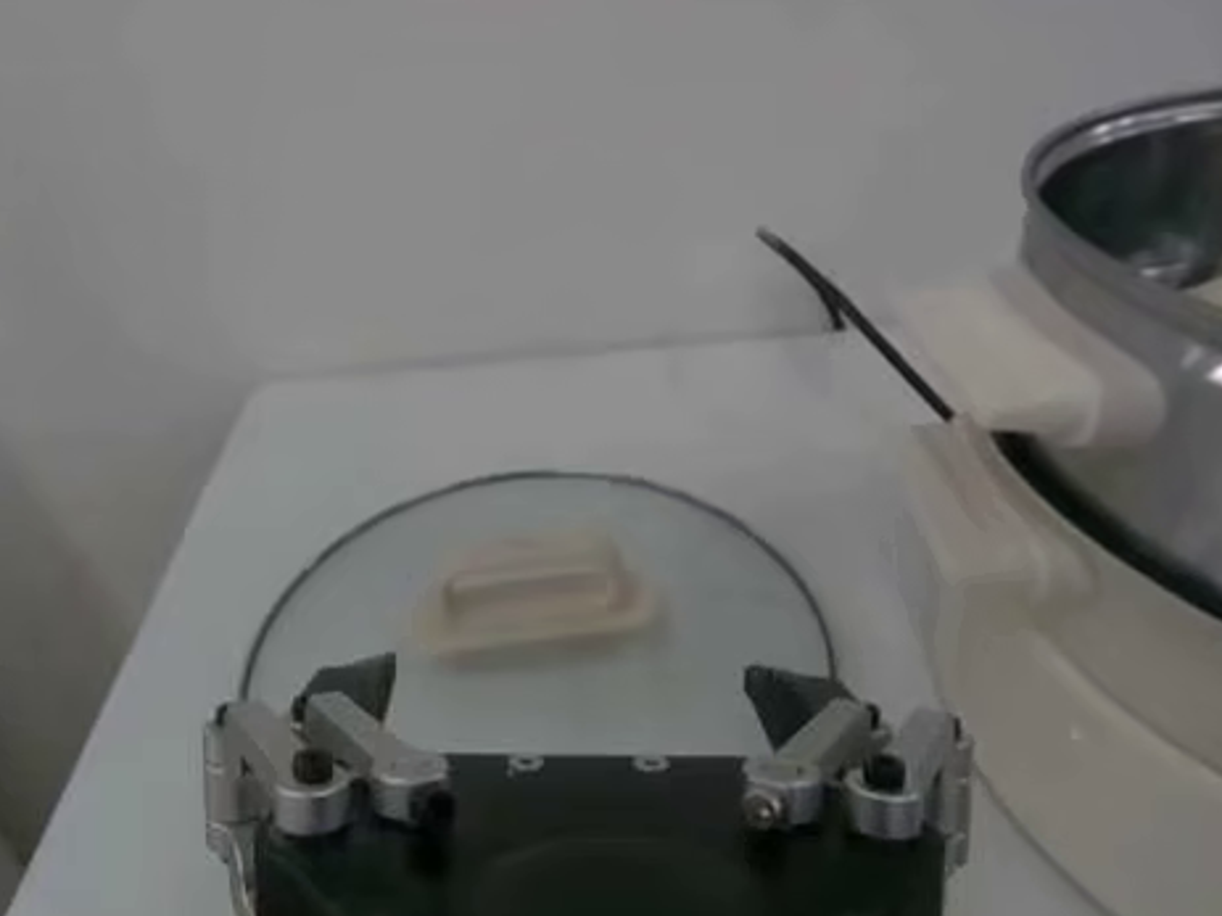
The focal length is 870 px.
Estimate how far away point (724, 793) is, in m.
0.155
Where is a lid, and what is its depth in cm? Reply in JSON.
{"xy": [655, 650], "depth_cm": 41.1}
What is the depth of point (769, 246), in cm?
61.6
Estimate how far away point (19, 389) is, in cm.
65.1
